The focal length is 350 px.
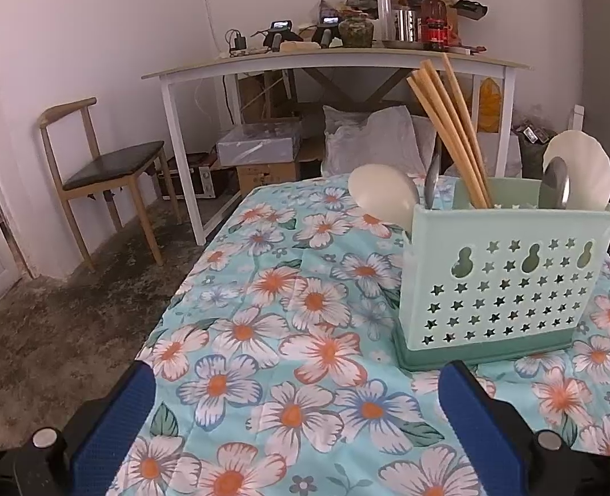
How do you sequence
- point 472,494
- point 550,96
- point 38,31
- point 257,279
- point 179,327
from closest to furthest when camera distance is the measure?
1. point 472,494
2. point 179,327
3. point 257,279
4. point 38,31
5. point 550,96

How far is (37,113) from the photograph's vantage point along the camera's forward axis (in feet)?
3.30

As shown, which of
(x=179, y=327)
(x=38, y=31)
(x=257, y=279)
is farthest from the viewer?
(x=38, y=31)

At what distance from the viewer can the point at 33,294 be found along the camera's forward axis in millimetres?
1153

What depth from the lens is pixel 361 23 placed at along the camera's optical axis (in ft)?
3.46

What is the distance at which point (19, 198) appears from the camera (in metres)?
1.04

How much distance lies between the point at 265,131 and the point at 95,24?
1.00m

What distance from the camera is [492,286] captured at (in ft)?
0.73

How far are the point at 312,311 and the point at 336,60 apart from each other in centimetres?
80.9

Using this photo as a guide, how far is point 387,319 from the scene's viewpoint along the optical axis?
30.8cm

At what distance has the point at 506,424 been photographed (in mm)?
69

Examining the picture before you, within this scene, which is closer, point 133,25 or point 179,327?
point 179,327

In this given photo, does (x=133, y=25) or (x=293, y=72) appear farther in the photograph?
(x=293, y=72)

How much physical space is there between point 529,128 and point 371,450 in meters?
1.97

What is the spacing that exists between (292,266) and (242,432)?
0.19m

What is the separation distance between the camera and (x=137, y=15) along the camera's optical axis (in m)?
1.39

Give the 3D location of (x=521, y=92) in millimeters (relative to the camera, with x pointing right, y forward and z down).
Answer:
(1277, 1644, -937)

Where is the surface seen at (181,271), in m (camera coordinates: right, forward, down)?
(-0.451, 1.234, 0.084)

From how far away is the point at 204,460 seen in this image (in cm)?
19.7

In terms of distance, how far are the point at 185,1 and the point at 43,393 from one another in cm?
220.4

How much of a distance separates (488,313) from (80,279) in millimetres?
1456

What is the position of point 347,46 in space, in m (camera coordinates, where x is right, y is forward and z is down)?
(0.156, 1.107, -0.722)
